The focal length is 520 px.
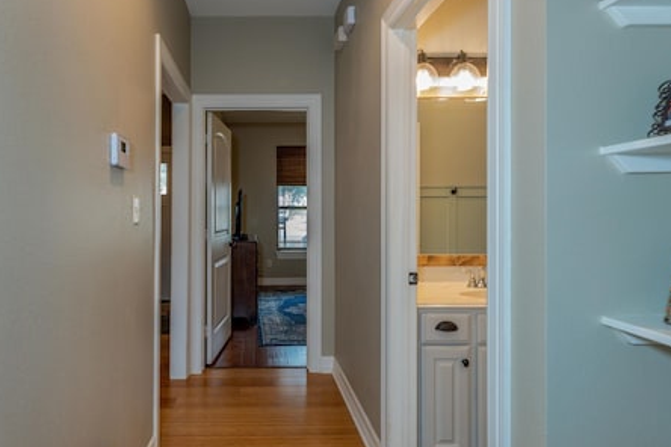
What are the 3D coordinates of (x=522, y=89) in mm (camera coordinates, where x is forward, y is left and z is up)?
(1147, -412, 295)

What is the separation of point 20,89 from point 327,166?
2.81m

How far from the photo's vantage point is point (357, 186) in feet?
9.72

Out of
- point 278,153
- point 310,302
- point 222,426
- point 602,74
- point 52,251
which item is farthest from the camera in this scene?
point 278,153

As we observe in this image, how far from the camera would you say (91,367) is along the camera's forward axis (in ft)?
5.29

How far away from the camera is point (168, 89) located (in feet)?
11.0

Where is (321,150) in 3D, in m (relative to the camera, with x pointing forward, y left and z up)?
(3.87, 0.10, 0.54)

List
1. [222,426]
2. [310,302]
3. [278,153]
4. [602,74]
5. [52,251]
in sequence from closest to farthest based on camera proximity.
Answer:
[602,74] < [52,251] < [222,426] < [310,302] < [278,153]

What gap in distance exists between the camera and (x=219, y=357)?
170 inches

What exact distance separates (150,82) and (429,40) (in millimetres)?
1615

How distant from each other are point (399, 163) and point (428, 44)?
1.26 metres

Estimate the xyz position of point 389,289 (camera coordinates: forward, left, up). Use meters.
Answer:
(2.20, -0.23, -0.28)

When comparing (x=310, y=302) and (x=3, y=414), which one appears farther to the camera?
(x=310, y=302)

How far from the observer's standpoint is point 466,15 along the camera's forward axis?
9.25ft

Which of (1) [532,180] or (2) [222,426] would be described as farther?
(2) [222,426]

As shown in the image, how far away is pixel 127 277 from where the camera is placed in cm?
204

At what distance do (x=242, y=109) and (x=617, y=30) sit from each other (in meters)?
3.11

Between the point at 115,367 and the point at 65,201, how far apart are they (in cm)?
75

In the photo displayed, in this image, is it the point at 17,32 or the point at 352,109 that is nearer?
the point at 17,32

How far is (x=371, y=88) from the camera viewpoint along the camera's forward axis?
8.49 feet

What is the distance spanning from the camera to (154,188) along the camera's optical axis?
252 centimetres

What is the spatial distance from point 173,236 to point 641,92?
123 inches

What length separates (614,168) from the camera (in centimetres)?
106
